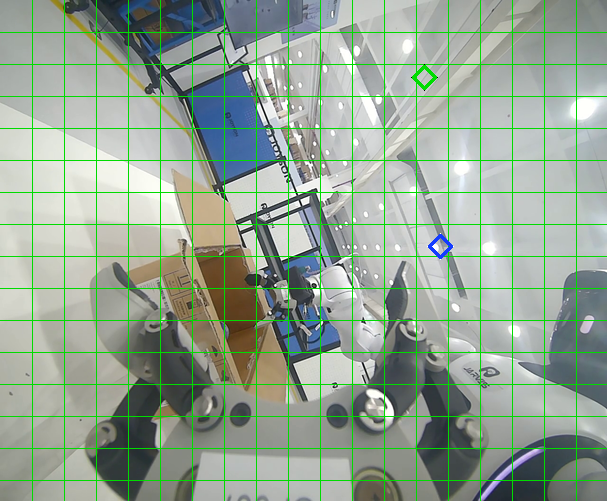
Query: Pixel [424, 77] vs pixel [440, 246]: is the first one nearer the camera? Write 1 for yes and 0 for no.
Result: 1
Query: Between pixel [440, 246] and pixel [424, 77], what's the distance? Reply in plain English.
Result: Estimated: 3.29 meters.
